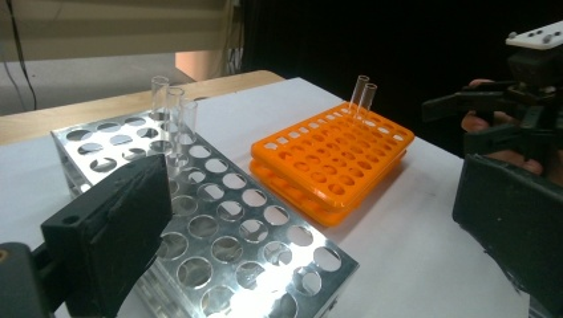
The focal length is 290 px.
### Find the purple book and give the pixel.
no purple book in view

### Give me the depth of pixel <203, 192>. Report lengths in cm. Just the number.
21.5

